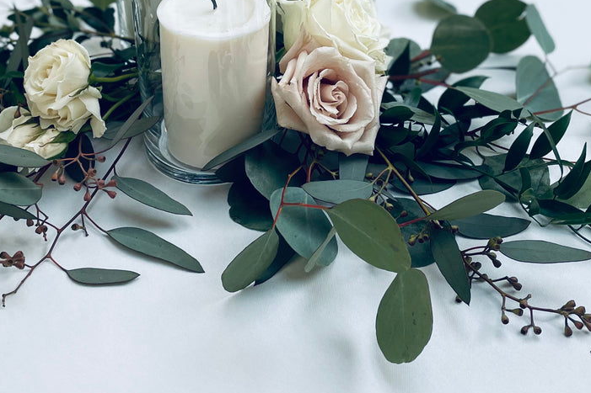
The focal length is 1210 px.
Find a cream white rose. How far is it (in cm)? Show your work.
Pixel: (329, 97)
Edge pixels: (284, 56), (375, 137)
Size in pixels = √((375 − 284)² + (137 − 56)²) = 122 px
Physical size ≈ 7.5 cm
Distance = focal length × physical size ÷ size in pixels = 1210 × 7.5 ÷ 122 = 74.4 cm
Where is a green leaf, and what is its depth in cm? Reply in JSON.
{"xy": [543, 251], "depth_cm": 72.7}
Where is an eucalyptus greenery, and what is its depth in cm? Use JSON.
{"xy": [258, 171], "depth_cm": 76.4}
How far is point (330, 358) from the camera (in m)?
0.69
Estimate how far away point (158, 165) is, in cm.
81.9
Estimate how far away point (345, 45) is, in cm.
74.8
